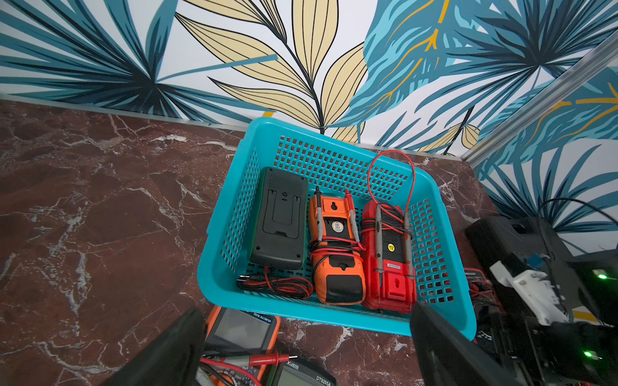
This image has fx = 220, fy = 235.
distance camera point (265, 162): about 0.396m
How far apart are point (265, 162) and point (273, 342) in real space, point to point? about 0.262m
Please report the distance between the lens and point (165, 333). about 0.077m
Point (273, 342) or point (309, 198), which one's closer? point (273, 342)
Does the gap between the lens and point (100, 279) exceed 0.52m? no
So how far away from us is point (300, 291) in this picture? about 0.313m
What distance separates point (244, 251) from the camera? about 0.329m
